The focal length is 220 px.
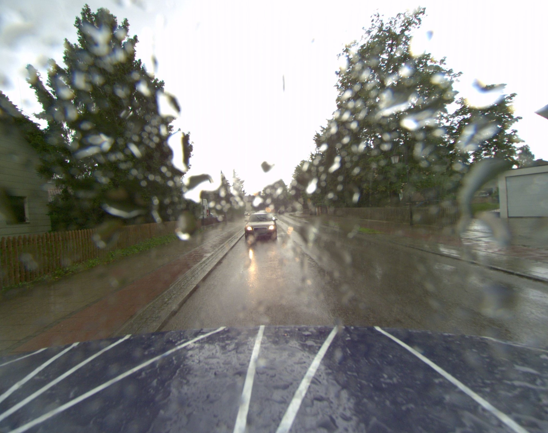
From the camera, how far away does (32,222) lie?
364 inches

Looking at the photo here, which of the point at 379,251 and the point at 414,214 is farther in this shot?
the point at 414,214

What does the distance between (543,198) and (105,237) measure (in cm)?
1945

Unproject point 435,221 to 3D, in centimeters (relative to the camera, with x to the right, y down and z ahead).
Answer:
(814, 25, 1175)

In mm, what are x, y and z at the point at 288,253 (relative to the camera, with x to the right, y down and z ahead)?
(513, 1389, 8520)

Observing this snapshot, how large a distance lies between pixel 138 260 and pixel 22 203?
627 centimetres

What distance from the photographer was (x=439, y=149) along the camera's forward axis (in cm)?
1738

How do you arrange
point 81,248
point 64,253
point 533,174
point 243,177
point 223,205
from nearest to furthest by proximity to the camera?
point 64,253, point 81,248, point 533,174, point 223,205, point 243,177

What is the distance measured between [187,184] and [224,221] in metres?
11.5

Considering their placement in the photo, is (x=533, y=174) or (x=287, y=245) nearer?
(x=287, y=245)

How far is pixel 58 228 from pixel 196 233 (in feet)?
24.2

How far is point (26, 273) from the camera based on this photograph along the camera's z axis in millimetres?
4466

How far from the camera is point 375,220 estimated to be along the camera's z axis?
17735 mm

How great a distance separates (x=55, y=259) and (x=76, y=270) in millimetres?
777

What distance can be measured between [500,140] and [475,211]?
15.2 feet

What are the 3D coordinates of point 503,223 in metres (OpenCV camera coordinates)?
(11.49, 0.34, 11.88)

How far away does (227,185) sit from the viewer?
4108 centimetres

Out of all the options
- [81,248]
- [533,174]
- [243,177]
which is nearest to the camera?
[81,248]

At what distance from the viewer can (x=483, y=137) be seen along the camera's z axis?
1460 centimetres

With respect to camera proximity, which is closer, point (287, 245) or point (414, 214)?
point (287, 245)

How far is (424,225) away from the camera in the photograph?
12623mm

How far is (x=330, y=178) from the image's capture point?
79.5 ft

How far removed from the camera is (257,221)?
45.7ft
